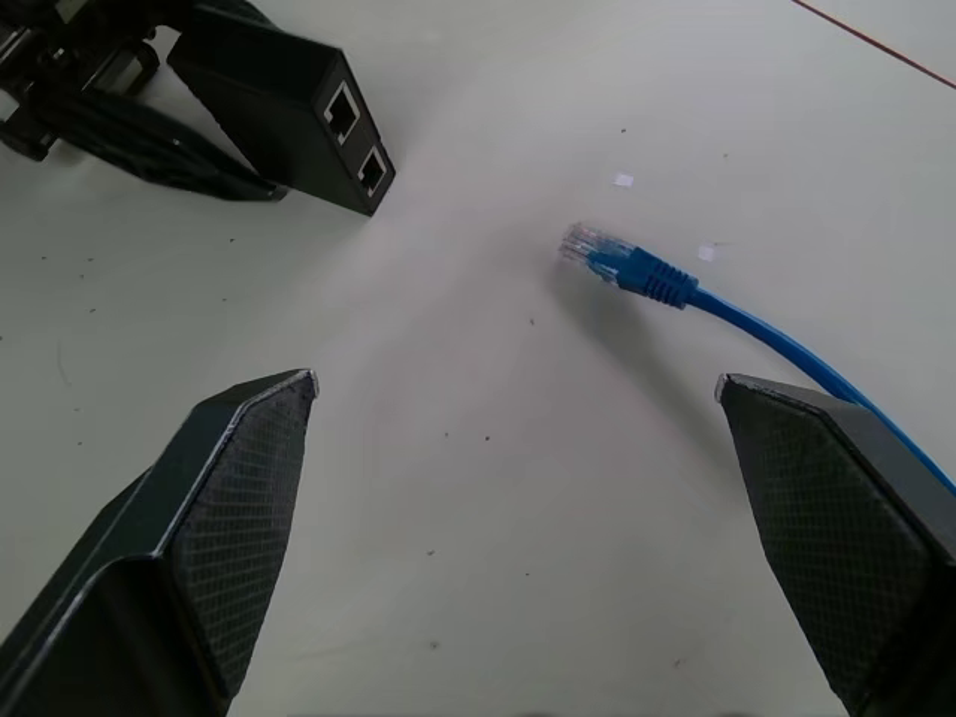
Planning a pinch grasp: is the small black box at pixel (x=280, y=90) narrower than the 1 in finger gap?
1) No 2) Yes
1
